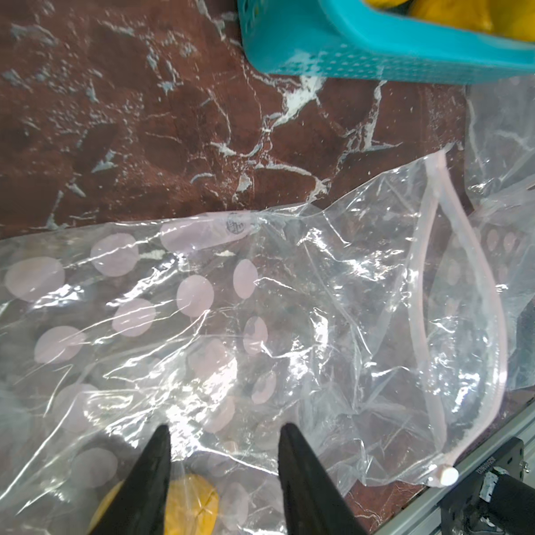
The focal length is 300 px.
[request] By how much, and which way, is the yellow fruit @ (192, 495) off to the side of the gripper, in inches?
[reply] That's 0.8 in to the left.
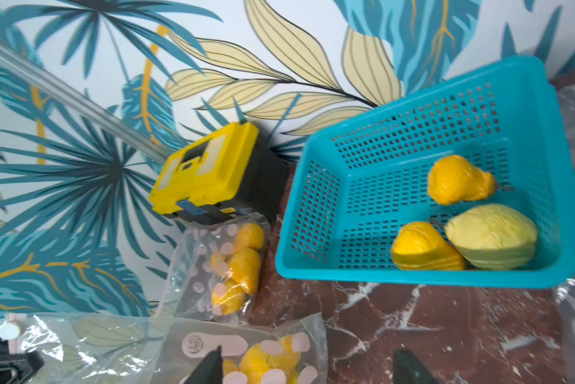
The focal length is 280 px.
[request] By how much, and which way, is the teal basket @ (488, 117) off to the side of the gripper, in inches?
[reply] That's 9.9 in to the right.
